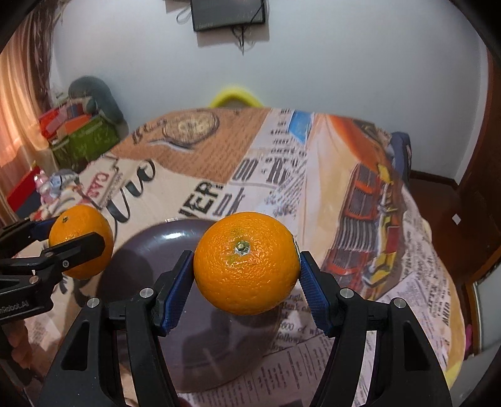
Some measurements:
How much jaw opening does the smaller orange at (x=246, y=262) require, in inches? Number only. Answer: 2.2
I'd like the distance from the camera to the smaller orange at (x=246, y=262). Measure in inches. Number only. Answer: 3.6
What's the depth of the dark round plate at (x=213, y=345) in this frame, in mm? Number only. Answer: 138
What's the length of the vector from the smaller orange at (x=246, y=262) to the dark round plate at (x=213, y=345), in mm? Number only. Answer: 111
